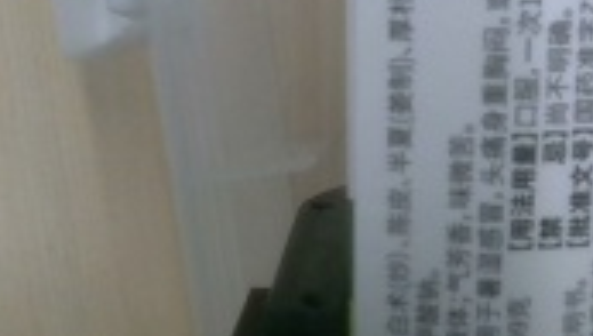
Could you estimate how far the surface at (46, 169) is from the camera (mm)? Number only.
241

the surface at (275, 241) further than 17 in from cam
nope

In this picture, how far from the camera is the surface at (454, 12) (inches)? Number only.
2.5

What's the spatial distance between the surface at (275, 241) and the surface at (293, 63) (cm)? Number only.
5.6

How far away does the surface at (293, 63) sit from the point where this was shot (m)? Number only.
0.229

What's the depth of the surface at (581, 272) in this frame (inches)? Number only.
2.6

